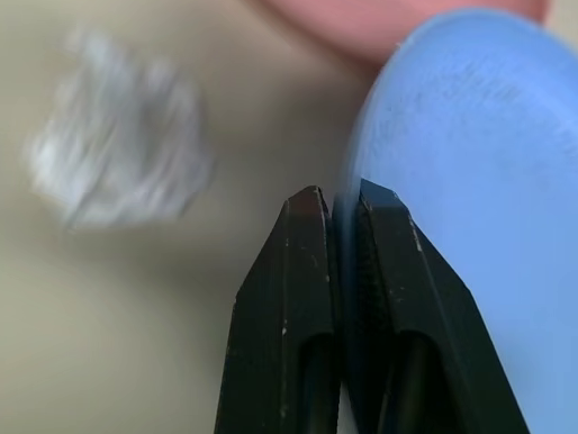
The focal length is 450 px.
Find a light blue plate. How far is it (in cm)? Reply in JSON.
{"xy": [513, 154], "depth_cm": 16.1}
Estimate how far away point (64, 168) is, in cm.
13.2
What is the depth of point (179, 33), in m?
0.166
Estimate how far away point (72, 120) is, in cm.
13.9
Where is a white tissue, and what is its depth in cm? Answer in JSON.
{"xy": [120, 156], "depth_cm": 13.9}
